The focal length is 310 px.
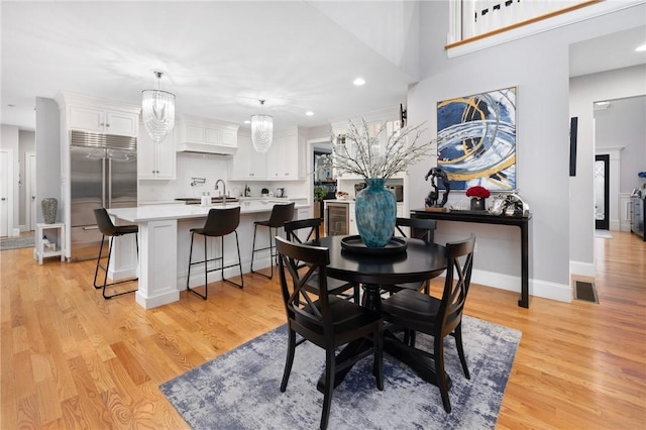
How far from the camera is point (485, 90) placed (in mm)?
3404

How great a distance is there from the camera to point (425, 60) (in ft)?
12.6

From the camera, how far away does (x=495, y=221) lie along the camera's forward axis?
3000mm

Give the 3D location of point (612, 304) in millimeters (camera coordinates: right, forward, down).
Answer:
(2756, 2926, 851)

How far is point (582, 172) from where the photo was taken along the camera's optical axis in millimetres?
3840

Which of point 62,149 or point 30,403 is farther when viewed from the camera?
point 62,149

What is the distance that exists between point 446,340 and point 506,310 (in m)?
0.98

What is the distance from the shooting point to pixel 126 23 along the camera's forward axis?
2.56 meters

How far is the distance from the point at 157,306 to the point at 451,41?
14.1ft

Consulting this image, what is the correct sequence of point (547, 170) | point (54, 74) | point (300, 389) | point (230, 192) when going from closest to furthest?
point (300, 389) < point (547, 170) < point (54, 74) < point (230, 192)

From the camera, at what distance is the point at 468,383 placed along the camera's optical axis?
1.77 m

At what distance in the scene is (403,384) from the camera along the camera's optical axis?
176cm

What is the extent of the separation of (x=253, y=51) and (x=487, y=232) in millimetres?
3227

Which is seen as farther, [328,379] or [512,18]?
[512,18]

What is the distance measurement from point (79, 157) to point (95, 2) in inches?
121

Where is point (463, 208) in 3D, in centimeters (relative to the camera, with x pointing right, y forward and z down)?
(162, 354, -8)

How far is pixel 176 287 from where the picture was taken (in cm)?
308

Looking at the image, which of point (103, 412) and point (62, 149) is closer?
point (103, 412)

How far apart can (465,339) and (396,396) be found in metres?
0.90

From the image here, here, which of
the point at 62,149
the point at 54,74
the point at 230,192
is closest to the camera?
the point at 54,74

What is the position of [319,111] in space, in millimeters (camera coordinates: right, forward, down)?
(-64, 5562, -1874)

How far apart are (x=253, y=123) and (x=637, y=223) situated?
8.04 m

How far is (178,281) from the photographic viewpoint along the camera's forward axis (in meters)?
3.32
